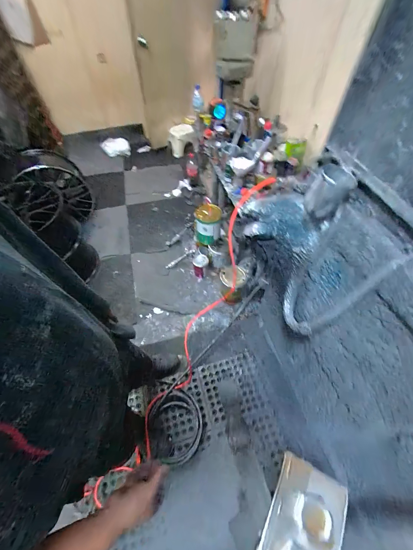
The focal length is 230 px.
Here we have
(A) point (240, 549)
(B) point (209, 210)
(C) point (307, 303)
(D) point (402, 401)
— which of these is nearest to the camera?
(D) point (402, 401)

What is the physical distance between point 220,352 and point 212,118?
1526 millimetres

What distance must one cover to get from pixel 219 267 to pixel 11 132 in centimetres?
160.4

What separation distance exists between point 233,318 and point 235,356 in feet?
0.698

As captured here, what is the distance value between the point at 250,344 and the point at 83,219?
1526mm

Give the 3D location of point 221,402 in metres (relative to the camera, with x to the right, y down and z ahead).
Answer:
(0.078, 0.650, 1.171)

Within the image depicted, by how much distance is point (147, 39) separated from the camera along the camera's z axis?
140.8 cm

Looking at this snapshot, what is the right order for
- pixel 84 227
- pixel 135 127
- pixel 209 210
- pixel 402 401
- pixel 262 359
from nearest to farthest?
pixel 402 401, pixel 262 359, pixel 209 210, pixel 84 227, pixel 135 127

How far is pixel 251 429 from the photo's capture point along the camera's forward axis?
1103 millimetres

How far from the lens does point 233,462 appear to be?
1027 millimetres

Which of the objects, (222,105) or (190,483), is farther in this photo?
(222,105)

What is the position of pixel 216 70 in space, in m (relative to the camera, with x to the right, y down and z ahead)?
(0.058, -1.208, 1.357)

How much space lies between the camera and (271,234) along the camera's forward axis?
27.51 inches

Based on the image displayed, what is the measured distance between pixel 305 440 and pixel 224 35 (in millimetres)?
1997

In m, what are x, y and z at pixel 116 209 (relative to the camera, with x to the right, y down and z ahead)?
(-0.720, -0.524, 1.845)

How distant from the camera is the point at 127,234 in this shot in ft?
6.003

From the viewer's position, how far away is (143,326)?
140.3cm

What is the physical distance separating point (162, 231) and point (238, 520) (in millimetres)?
1685

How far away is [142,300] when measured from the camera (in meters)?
1.501

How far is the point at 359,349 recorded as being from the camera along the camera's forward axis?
66.0cm

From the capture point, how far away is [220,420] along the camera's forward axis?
44.47 inches

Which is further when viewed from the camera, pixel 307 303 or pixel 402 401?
pixel 307 303

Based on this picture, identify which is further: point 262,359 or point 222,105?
point 222,105
